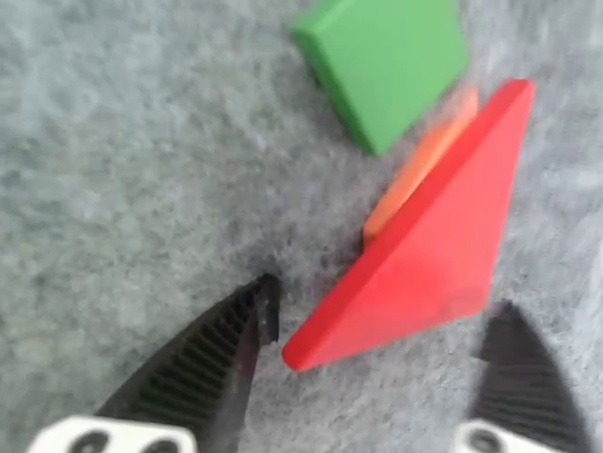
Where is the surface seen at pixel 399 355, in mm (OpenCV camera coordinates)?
(29, 43, 142)

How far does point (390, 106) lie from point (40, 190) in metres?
0.07

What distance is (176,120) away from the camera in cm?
8.1

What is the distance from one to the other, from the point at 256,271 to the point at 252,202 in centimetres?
1.8

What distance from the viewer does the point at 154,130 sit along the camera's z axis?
0.08 meters

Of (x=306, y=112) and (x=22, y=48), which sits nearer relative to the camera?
(x=22, y=48)

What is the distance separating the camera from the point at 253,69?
0.08 metres

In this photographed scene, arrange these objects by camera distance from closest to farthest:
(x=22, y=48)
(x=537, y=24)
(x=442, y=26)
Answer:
(x=22, y=48) < (x=442, y=26) < (x=537, y=24)

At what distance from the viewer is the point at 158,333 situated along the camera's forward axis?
97 millimetres

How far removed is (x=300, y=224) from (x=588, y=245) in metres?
0.14

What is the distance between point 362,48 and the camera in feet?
0.27

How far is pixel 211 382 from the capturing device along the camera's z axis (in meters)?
0.09

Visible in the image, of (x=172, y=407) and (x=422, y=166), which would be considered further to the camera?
(x=422, y=166)

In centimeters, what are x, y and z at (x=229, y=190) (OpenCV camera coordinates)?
(-1.8, -0.8, 9.2)

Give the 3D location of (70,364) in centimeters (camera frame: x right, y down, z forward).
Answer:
(-5.1, 2.9, 9.0)

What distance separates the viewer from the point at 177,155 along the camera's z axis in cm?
8.4

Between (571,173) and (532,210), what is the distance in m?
0.02

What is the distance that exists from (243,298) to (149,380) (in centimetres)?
2.8

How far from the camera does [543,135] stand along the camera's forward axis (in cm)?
13.4

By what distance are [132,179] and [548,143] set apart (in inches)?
4.90

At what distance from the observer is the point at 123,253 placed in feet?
0.28

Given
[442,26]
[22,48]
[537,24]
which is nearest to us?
[22,48]

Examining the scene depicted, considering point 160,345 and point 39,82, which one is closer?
point 39,82
